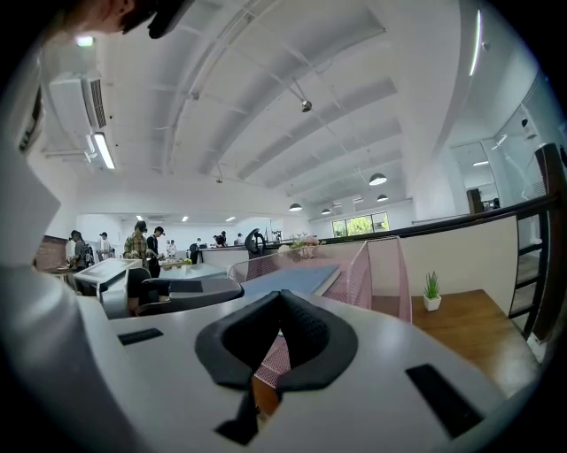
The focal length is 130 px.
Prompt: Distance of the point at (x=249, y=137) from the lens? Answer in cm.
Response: about 301.5 cm

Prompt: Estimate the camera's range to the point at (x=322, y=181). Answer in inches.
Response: about 203.7 in

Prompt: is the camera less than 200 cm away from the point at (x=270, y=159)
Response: nope

